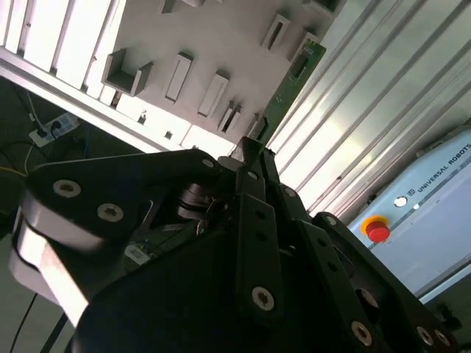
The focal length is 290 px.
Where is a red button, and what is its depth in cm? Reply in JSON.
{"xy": [378, 232], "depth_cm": 39.3}
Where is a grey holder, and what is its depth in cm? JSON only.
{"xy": [126, 84], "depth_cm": 33.0}
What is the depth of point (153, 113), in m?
0.38
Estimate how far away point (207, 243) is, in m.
0.08
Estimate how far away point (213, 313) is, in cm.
6.3
